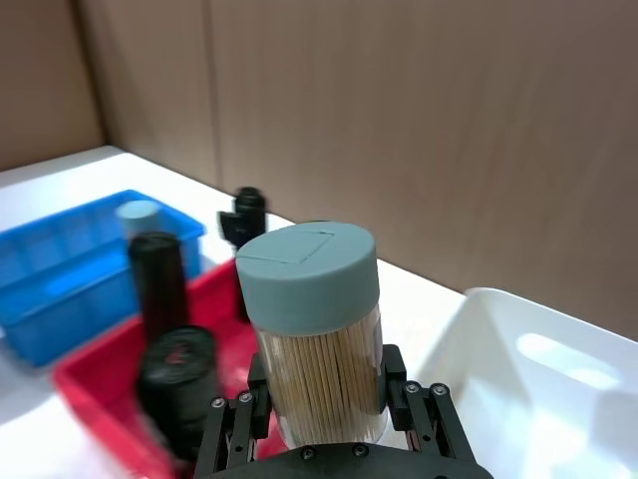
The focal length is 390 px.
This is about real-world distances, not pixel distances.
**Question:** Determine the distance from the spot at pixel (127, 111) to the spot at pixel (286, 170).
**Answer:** 42.6 centimetres

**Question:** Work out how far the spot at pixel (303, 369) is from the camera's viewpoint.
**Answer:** 12.2 centimetres

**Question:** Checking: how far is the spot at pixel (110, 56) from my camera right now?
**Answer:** 77.3 centimetres

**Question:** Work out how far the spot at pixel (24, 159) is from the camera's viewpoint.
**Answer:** 78.5 centimetres

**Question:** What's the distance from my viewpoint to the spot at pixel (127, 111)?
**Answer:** 82.1 centimetres

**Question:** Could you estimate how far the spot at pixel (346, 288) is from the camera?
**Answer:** 11.4 centimetres

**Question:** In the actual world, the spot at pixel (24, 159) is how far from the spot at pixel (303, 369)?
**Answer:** 90.9 centimetres

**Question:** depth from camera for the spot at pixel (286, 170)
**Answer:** 63.8 centimetres

